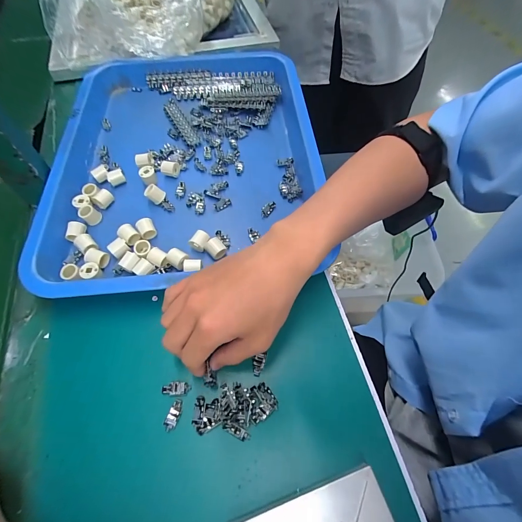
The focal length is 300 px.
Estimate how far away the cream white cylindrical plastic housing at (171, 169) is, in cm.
40.6
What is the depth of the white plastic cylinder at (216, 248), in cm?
34.7
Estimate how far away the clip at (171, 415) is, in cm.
27.4
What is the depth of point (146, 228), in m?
0.351
